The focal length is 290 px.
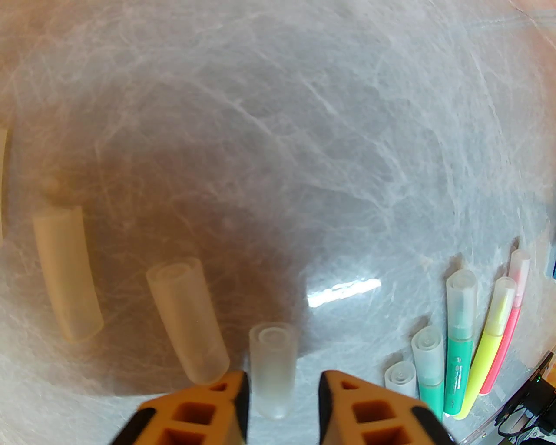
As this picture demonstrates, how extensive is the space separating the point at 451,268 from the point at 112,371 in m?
0.143

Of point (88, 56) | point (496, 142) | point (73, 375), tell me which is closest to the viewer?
point (88, 56)

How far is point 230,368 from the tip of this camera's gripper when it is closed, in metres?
0.011

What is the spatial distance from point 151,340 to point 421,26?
14.6 centimetres

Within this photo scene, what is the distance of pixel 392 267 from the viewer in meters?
0.100

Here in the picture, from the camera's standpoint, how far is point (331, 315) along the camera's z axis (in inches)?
3.87

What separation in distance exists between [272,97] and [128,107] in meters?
0.038

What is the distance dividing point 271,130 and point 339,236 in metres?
0.038

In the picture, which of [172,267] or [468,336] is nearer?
[172,267]

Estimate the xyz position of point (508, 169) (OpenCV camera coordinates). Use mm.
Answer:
(120, -33, 110)

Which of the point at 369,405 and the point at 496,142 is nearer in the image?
the point at 369,405

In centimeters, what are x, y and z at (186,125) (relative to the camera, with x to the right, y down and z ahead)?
(-2.3, -2.8, 6.8)

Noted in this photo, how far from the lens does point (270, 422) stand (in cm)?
10.8

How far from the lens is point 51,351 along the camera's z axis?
7.2cm

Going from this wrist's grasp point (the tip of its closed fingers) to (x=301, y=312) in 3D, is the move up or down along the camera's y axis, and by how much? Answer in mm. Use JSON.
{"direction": "up", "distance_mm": 20}

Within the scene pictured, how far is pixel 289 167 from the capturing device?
0.260 feet

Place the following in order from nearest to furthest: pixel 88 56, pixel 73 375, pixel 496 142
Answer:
pixel 88 56
pixel 73 375
pixel 496 142

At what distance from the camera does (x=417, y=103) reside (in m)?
0.085

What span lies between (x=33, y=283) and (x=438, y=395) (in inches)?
7.65

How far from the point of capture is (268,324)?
3.60 inches

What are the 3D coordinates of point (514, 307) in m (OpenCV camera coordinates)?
(0.155, 0.048, 0.135)

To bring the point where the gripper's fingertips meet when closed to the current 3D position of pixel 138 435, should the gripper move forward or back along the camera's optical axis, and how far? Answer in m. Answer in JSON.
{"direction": "back", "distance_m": 0.043}

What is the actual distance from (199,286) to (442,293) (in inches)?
4.15

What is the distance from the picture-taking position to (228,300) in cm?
8.6

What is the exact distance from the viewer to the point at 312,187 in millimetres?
83

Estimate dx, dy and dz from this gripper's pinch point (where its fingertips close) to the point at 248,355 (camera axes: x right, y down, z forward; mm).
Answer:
(-4, -4, 2)

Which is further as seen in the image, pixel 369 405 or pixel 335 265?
pixel 335 265
